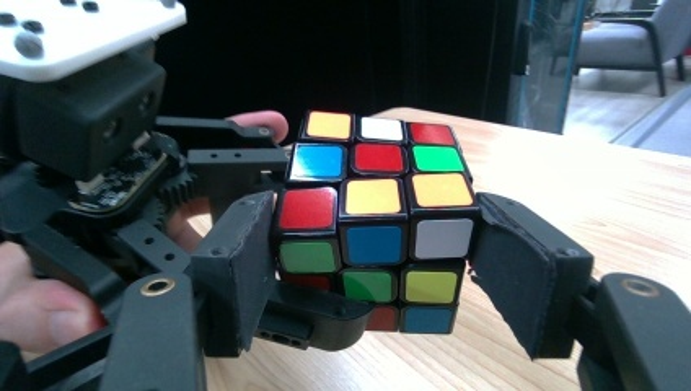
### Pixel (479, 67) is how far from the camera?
1283 mm.

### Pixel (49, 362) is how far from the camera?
58 mm.

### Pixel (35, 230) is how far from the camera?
111 mm.

